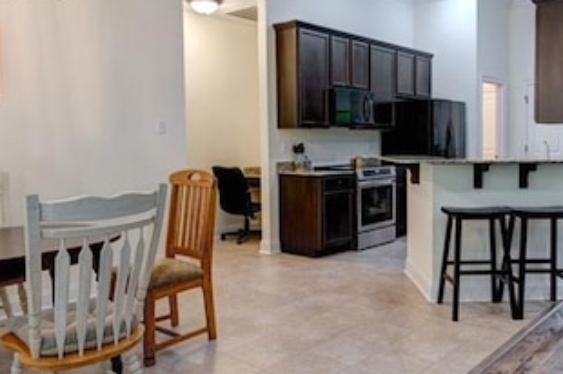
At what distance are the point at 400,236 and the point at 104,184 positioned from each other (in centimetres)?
373

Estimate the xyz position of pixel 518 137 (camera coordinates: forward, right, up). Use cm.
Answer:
(784, 349, 73)

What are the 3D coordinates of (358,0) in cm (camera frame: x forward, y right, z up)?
(666, 96, 227)

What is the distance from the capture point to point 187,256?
3243 millimetres

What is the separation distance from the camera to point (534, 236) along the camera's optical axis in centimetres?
392

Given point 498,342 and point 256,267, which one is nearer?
point 498,342

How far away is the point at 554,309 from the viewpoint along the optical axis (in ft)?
11.8

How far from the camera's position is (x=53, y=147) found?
392cm

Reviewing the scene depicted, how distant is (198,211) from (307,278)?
5.84 ft

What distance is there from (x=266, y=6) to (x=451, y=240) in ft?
10.1

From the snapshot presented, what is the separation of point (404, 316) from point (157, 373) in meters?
1.61

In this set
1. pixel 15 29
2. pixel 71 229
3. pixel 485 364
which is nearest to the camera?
pixel 71 229

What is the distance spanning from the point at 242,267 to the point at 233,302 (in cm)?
115

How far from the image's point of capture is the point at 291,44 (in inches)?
219

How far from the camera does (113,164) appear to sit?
14.0 ft

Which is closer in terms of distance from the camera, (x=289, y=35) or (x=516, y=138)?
(x=289, y=35)

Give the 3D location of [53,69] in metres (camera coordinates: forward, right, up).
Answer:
(3.91, -1.57, 0.81)

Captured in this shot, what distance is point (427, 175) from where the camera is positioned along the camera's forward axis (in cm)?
398

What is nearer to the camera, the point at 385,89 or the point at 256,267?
the point at 256,267

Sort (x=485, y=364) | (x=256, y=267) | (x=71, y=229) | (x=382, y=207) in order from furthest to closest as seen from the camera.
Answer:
(x=382, y=207) → (x=256, y=267) → (x=485, y=364) → (x=71, y=229)

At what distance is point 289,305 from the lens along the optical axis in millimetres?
3867

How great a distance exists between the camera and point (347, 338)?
10.4 feet

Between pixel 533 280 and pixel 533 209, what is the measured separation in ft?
2.29
